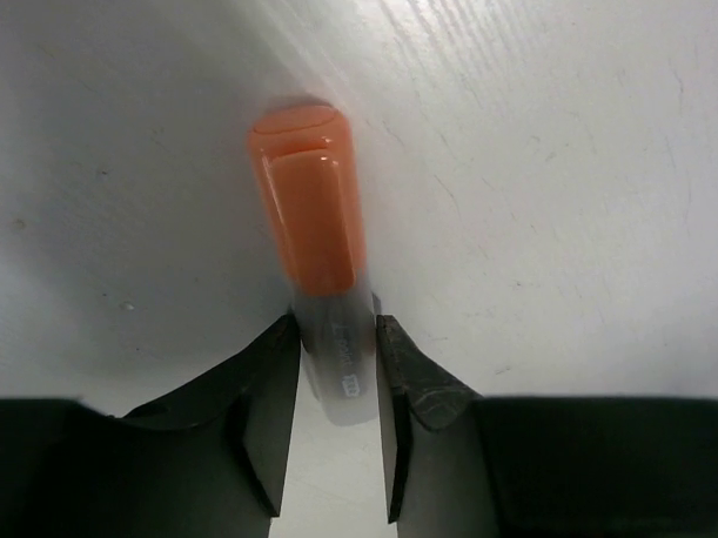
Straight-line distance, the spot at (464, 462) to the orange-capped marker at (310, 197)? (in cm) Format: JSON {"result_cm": 7.7}
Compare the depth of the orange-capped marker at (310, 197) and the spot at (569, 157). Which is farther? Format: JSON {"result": "spot at (569, 157)"}
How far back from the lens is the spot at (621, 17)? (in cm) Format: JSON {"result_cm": 10.7}
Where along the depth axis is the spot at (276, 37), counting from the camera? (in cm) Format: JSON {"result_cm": 9.5}
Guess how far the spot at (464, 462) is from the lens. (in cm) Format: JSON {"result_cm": 3.7}
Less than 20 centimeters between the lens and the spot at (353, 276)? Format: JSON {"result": true}
